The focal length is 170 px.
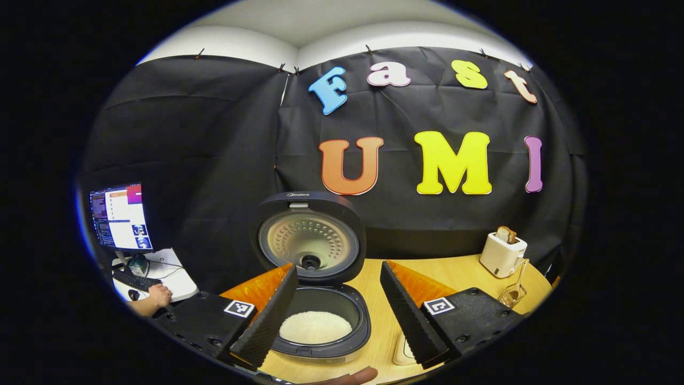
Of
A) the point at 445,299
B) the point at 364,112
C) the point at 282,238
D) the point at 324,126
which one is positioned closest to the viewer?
the point at 445,299

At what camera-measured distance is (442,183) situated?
603mm

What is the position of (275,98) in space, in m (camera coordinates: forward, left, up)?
(0.853, 0.413, 0.692)

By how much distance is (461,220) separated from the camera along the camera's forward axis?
57.5 centimetres

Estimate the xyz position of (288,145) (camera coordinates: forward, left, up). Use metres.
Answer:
(0.885, 0.295, 0.313)

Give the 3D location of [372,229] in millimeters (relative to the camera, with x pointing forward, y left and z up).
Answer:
(747, -147, -184)

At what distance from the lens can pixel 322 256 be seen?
1.020 ft

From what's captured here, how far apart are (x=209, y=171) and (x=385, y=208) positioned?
878 mm

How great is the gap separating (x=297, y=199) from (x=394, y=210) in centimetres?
56.0

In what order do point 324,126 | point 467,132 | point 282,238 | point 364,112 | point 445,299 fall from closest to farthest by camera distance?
point 445,299
point 282,238
point 467,132
point 364,112
point 324,126

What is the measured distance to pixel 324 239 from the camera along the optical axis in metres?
0.29

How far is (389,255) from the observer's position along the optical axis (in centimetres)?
74.3

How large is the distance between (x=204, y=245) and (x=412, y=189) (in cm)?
106.9

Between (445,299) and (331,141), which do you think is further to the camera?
(331,141)

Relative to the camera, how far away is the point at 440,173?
60.1 centimetres

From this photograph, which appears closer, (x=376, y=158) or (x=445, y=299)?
(x=445, y=299)

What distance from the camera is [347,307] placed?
0.28 meters

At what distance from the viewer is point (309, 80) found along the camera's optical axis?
2.709ft

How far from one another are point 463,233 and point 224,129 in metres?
1.29

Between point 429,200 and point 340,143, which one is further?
point 340,143

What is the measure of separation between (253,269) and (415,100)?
133.8 cm

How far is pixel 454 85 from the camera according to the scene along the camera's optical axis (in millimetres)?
478

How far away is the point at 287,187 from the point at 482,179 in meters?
0.95
